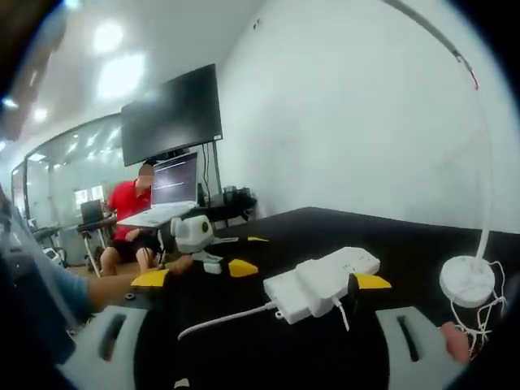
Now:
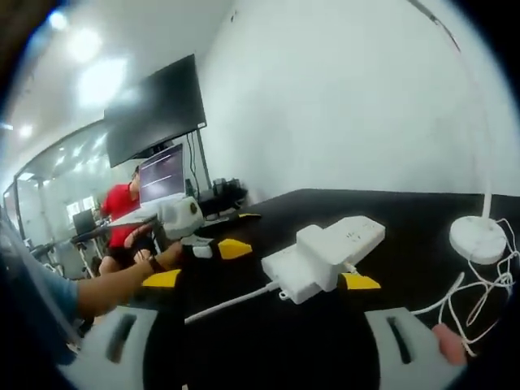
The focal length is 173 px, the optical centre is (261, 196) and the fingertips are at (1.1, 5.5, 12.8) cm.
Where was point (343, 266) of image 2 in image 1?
[330, 300]
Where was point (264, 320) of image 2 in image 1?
[261, 334]
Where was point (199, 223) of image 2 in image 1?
[209, 241]
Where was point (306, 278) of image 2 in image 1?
[300, 303]
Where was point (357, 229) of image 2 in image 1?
[353, 261]
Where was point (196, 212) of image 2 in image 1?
[207, 231]
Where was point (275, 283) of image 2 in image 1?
[273, 303]
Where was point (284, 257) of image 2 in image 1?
[284, 282]
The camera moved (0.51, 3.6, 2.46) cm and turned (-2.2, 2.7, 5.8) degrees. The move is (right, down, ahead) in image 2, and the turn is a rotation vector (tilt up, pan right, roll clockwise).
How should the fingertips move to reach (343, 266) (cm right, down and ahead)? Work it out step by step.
In image 1: (330, 300)
Lens distortion: too large to triangulate
Estimated depth ≈ 14.0 cm
Right of the camera ≈ 7.7 cm
Down from the camera ≈ 6.6 cm
Offset = (right, down, depth) − fingertips = (7.7, 6.6, 14.0) − (1.1, 5.5, 12.8) = (6.6, 1.1, 1.2) cm
Would closing now pinch that exact spot? no
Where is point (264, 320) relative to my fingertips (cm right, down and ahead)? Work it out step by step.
In image 1: (261, 334)
Lens distortion: too large to triangulate
Estimated depth ≈ 15.8 cm
Right of the camera ≈ 0.4 cm
Down from the camera ≈ 13.9 cm
Offset = (right, down, depth) − fingertips = (0.4, 13.9, 15.8) − (1.1, 5.5, 12.8) = (-0.7, 8.4, 3.0) cm
Would closing now pinch that exact spot? no
